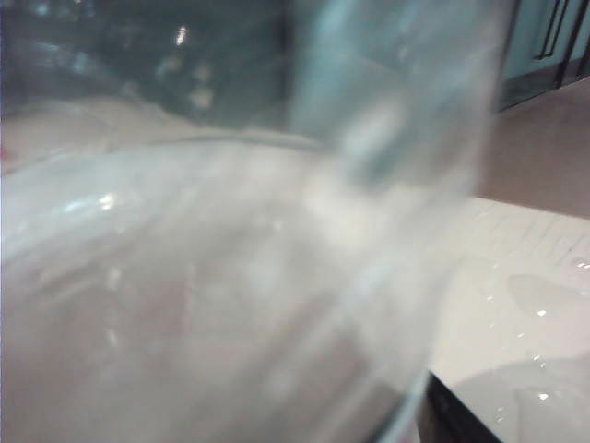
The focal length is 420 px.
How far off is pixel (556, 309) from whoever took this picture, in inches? 9.1 in.
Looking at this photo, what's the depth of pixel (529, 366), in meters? 0.196 m.
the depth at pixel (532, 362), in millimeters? 198 mm.
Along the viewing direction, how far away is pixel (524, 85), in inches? 137.0 in.
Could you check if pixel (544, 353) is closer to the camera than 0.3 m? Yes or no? Yes.
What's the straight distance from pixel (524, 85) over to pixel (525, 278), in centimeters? 382.9 cm.
